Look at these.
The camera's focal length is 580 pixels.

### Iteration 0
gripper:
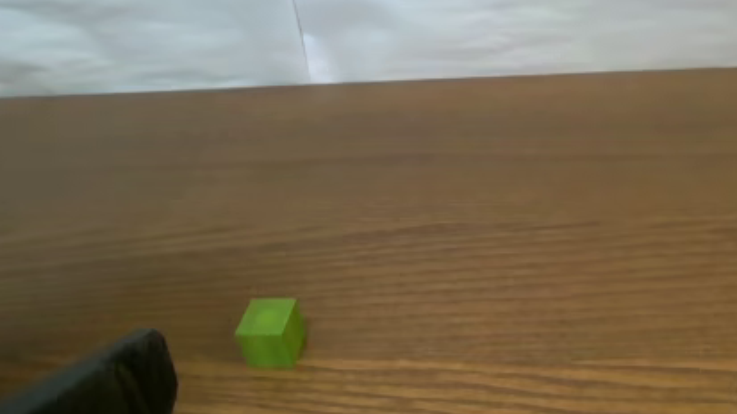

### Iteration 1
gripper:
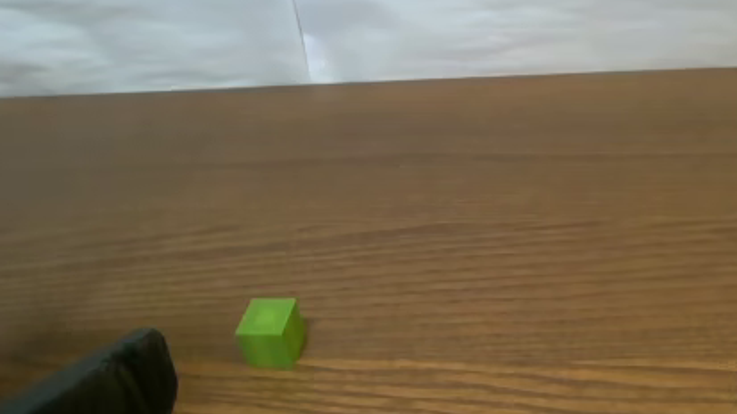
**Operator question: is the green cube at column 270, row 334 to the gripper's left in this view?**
Yes

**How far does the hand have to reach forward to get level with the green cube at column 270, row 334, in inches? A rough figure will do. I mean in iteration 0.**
5

